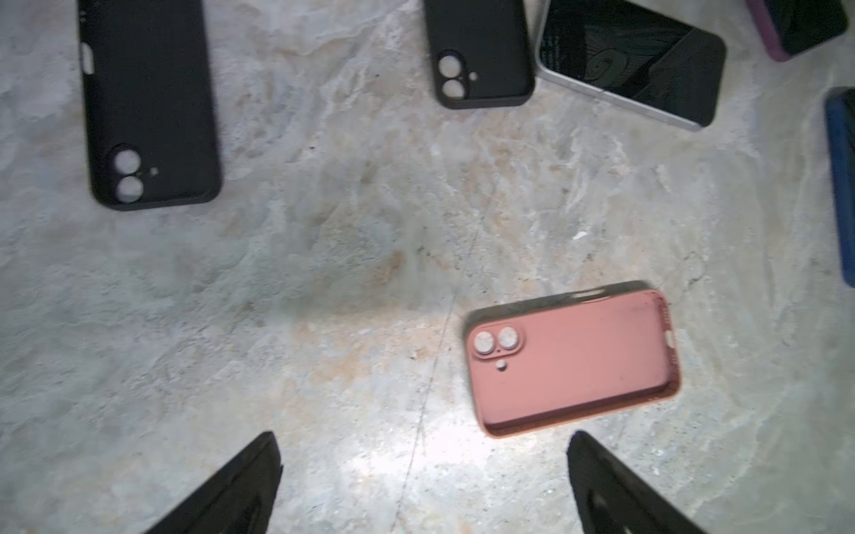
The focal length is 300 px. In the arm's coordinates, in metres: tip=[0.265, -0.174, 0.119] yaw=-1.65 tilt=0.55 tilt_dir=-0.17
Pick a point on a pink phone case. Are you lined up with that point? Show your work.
Pink phone case: at (589, 362)
Spot straight below the gripper: (409, 367)
Gap right in the image ≈ 0.130 m
Gap up in the image ≈ 0.001 m
Image right, in the arm's axes = (cos(yaw), sin(yaw)) = (cos(-1.65), sin(-1.65)) = (-0.079, -0.997)
Image up, in the arm's axes = (-sin(yaw), cos(yaw)) = (0.997, -0.079)
Move = gap right × image right + gap up × image up = 0.130 × (-0.079, -0.997) + 0.001 × (0.997, -0.079) = (-0.009, -0.130) m
New position = tip + move = (0.265, -0.174) + (-0.009, -0.130) = (0.256, -0.304) m
Length of the move = √((-0.009)² + (-0.130)²) = 0.130 m
Lined up (within 0.02 m)? 0.130 ≥ 0.02, so no
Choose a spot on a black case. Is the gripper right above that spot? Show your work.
Black case: at (147, 90)
Spot straight below the gripper: (409, 367)
Gap right in the image ≈ -0.176 m
Gap up in the image ≈ 0.178 m
Image right, in the arm's axes = (cos(yaw), sin(yaw)) = (cos(-1.65), sin(-1.65)) = (-0.079, -0.997)
Image up, in the arm's axes = (-sin(yaw), cos(yaw)) = (0.997, -0.079)
Move = gap right × image right + gap up × image up = -0.176 × (-0.079, -0.997) + 0.178 × (0.997, -0.079) = (0.191, 0.161) m
New position = tip + move = (0.265, -0.174) + (0.191, 0.161) = (0.456, -0.013) m
Length of the move = √(0.191² + 0.161²) = 0.250 m
Lined up (within 0.02 m)? 0.250 ≥ 0.02, so no
